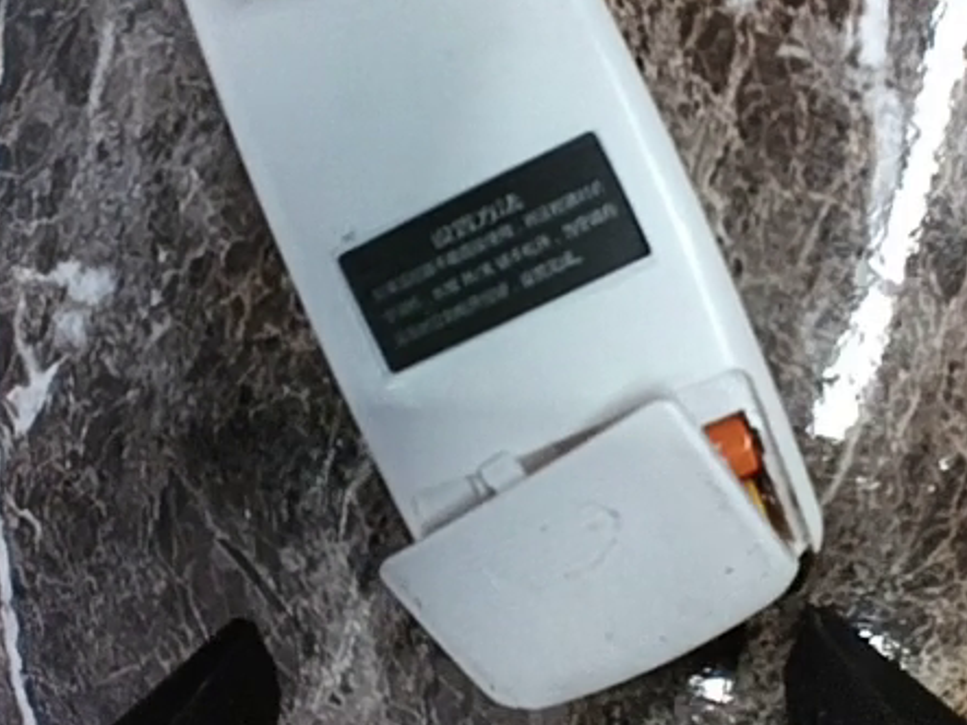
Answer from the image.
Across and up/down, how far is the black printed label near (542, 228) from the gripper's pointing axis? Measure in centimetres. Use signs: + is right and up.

[0.1, 5.4]

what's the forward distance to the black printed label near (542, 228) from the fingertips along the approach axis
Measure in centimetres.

2.3

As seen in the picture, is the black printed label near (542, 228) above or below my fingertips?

above

